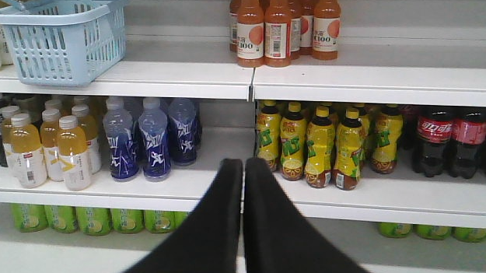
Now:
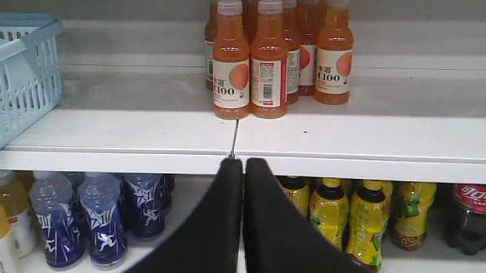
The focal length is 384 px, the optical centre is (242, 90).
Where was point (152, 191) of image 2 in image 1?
[189, 126]
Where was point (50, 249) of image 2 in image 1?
[116, 164]
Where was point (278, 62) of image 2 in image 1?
[284, 24]
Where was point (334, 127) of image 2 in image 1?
[324, 71]
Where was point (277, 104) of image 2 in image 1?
[284, 56]
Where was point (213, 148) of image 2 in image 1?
[238, 82]
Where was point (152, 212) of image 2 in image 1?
[189, 143]
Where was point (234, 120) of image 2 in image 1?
[252, 68]
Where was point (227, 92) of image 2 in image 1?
[247, 46]
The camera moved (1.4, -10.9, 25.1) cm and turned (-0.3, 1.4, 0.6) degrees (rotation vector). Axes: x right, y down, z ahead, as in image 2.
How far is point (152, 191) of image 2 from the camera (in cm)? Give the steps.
In image 1: (189, 126)
Lens distortion: small
Without the rotation = (189, 126) rotated by (0.3, -1.4, -0.6) degrees = (180, 125)
Shift in y = 125 − 191 = -66 px
Pixels from centre = 125 − 90 = 35 px
Depth = (focal length × move down − pixels from centre × move ahead) ÷ shift = (384 × (-10.9) − 35 × 25.1) ÷ (-66) = (-4185.6 − 878.5) ÷ (-66) = -5064.1 ÷ (-66) = 76.7 cm
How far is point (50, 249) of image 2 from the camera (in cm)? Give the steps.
In image 1: (116, 164)
Lens distortion: small
Without the rotation = (116, 164) rotated by (0.3, -1.4, -0.6) degrees = (106, 164)
Shift in y = 164 − 249 = -85 px
Pixels from centre = 164 − 90 = 74 px
Depth = (focal length × move down − pixels from centre × move ahead) ÷ shift = (384 × (-10.9) − 74 × 25.1) ÷ (-85) = (-4185.6 − 1857.4) ÷ (-85) = -6043 ÷ (-85) = 71.1 cm
